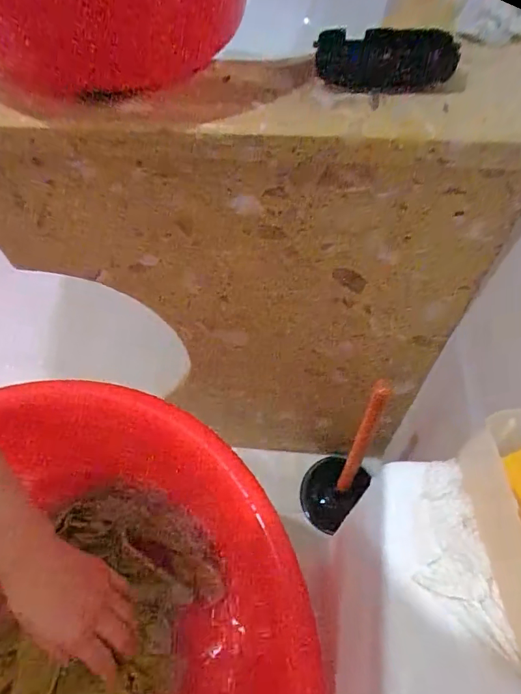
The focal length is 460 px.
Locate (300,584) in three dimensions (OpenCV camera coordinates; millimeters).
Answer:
(42, 250, 486)

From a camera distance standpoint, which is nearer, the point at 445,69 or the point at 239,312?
the point at 445,69

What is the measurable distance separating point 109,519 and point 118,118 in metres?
0.404

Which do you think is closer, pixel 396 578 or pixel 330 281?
pixel 396 578

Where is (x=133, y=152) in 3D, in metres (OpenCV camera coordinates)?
(-0.113, -0.172, 0.409)

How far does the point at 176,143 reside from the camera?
1.270 feet

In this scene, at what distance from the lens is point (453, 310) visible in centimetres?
55.4

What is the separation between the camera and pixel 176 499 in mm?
518

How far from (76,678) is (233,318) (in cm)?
43.7

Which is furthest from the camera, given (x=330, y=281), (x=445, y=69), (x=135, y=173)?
(x=330, y=281)

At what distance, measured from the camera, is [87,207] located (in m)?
0.486

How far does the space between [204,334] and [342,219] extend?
292 millimetres

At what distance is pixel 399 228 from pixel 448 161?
0.093 m

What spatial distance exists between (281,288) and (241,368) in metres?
0.221

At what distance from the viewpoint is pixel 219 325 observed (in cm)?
65.4

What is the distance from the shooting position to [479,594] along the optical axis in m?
0.244

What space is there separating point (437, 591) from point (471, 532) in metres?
0.039

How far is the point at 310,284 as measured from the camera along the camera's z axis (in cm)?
55.6

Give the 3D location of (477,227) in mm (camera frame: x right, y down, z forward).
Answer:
(208, -114, 442)

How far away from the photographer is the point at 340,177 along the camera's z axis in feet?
1.335

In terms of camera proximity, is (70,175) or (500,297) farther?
(500,297)

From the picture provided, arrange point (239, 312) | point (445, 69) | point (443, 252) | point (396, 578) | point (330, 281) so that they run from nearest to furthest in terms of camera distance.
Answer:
1. point (396, 578)
2. point (445, 69)
3. point (443, 252)
4. point (330, 281)
5. point (239, 312)

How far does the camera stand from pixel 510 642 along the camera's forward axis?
0.767ft
